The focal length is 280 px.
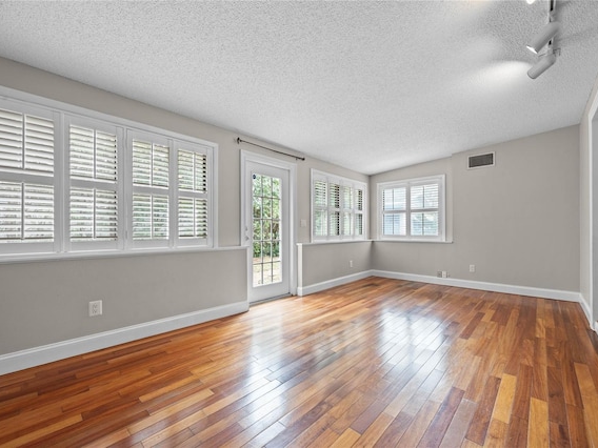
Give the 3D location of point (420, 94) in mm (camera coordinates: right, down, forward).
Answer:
(1302, -1394, 3017)

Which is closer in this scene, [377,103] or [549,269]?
[377,103]

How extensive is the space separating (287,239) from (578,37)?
3.77m

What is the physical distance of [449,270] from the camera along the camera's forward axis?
5307 millimetres

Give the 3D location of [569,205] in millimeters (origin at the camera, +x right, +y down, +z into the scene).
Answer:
(4029, -275, 4194)

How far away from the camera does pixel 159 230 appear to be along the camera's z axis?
3.02 meters

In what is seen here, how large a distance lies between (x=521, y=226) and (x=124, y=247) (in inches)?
221

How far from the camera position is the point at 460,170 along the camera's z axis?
5.16 metres

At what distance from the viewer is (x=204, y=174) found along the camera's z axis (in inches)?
135

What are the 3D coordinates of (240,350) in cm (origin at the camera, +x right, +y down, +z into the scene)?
(-53, 114, 253)

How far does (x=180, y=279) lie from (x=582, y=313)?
494 centimetres

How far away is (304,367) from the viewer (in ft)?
7.29

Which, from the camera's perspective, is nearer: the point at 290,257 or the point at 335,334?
the point at 335,334

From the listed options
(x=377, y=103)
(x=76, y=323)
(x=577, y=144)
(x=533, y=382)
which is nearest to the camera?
(x=533, y=382)

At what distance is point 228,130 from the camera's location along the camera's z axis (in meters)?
3.66

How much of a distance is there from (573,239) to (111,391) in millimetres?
5873

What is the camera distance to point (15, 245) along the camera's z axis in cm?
222

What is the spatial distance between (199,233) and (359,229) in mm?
3814

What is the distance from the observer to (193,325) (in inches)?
125

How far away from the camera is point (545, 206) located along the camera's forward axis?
14.3 feet

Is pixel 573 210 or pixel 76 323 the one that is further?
pixel 573 210

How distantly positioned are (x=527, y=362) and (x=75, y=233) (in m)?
3.99

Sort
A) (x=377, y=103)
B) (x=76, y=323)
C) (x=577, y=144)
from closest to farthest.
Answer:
(x=76, y=323) < (x=377, y=103) < (x=577, y=144)
